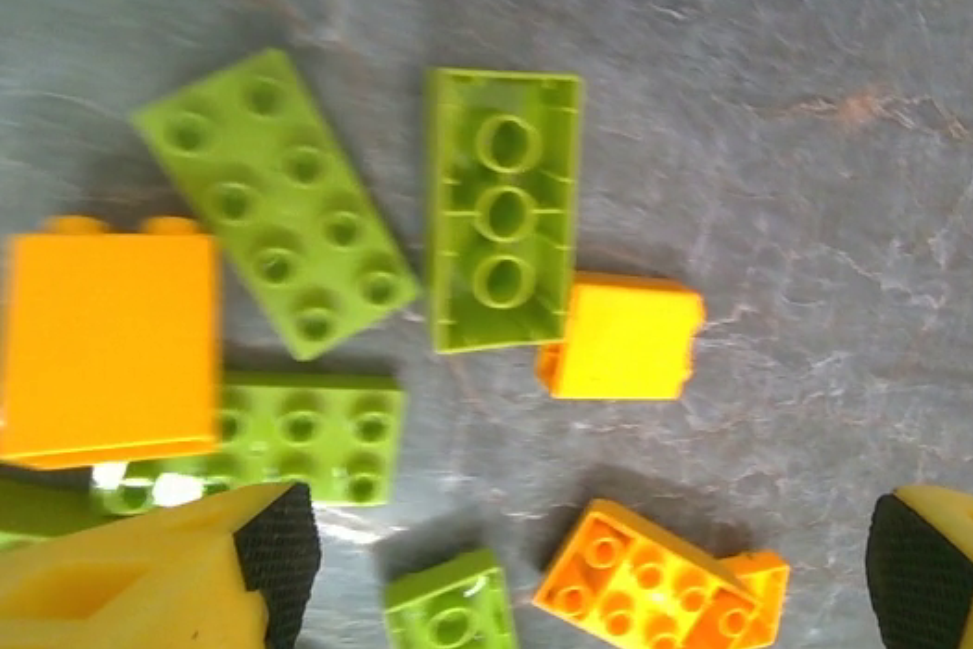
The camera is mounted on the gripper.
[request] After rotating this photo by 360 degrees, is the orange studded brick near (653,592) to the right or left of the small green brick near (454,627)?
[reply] Right
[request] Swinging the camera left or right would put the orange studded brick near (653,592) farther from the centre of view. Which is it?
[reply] Left
